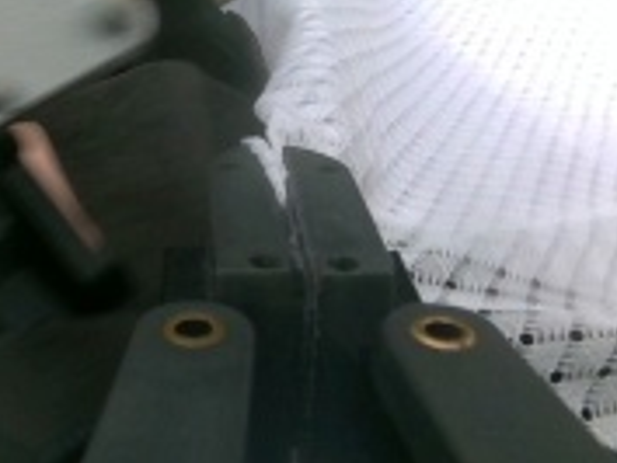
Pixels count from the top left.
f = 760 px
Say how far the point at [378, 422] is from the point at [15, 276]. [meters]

About 0.06 meters

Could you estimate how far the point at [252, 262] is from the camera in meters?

About 0.10 meters

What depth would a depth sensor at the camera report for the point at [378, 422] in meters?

About 0.10 meters

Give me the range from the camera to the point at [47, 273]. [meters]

About 0.13 meters

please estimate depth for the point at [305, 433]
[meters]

About 0.10 meters

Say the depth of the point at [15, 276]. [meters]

About 0.12 meters

